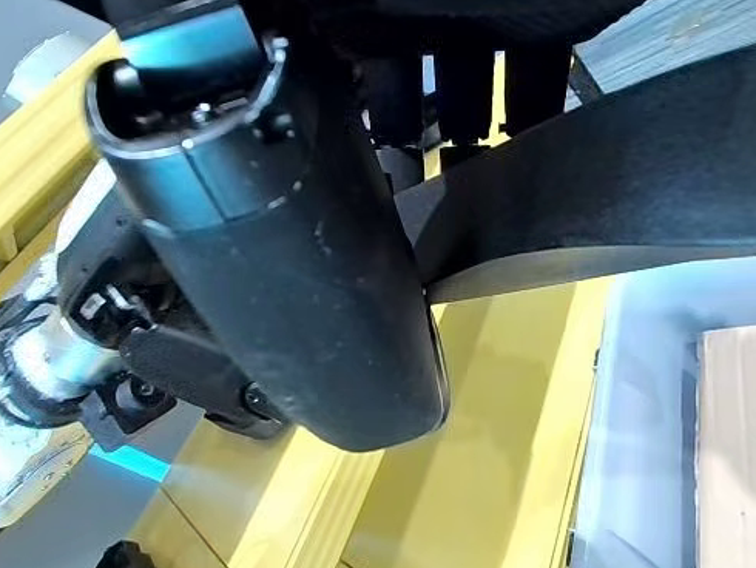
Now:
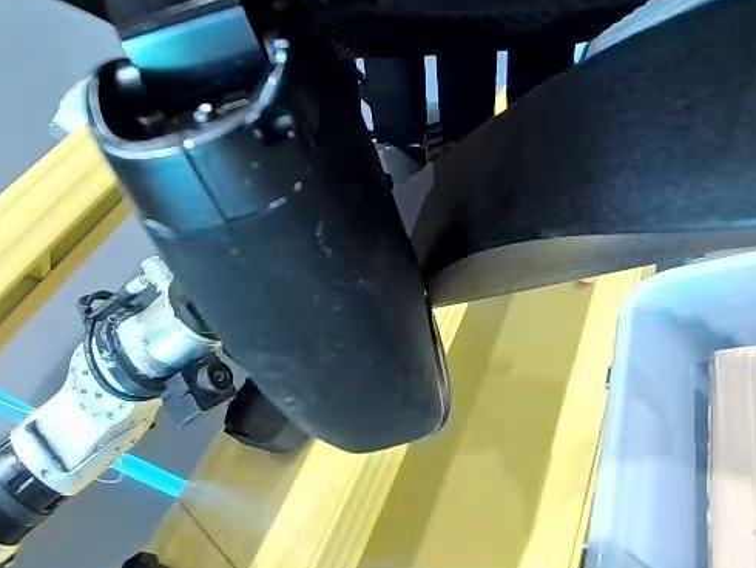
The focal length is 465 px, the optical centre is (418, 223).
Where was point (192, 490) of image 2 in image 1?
[174, 474]
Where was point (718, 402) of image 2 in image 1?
[706, 382]
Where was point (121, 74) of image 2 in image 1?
on the gripper
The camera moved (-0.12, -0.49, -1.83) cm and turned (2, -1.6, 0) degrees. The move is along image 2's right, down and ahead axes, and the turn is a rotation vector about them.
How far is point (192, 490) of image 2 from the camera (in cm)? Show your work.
In image 1: (174, 474)
Lens distortion: small
Corrected for the turn = (174, 474) rotated by (-2, 1.6, 0) degrees = (186, 492)
Parallax in x = 186 − 192 = -6 px, too small to triangulate
Depth ≈ 77.3 cm
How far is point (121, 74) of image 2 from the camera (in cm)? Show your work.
In image 1: it moves with the camera, so can't triangulate
Depth ≈ 6.4 cm
